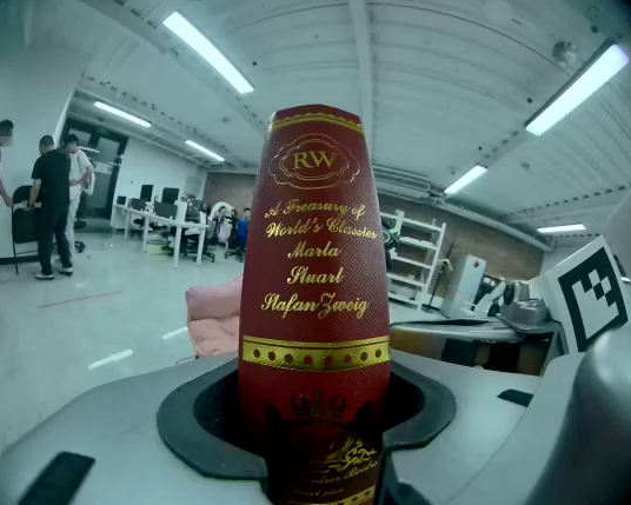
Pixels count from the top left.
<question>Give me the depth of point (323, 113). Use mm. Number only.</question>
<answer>89</answer>
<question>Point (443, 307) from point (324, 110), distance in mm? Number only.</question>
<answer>4909</answer>
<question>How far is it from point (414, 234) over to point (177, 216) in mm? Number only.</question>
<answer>4795</answer>
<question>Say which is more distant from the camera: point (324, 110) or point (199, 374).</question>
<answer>point (324, 110)</answer>
